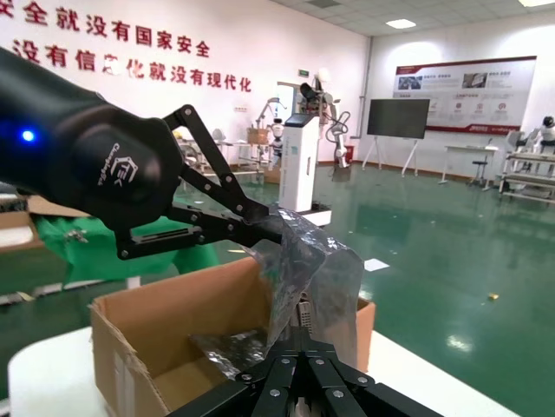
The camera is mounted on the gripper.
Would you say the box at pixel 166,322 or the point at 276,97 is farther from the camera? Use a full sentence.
Depth comparison of the box at pixel 166,322 and the point at 276,97: the farther is the point at 276,97.
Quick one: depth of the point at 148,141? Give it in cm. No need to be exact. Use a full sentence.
Looking through the camera, the point at 148,141 is about 22 cm away.
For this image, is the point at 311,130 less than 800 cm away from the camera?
yes
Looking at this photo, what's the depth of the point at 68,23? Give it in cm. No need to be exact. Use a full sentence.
The z-distance from the camera to the point at 68,23 is 501 cm.
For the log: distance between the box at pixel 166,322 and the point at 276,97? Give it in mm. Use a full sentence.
The distance separating the box at pixel 166,322 and the point at 276,97 is roughly 6574 mm.
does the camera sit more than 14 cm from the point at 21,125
yes
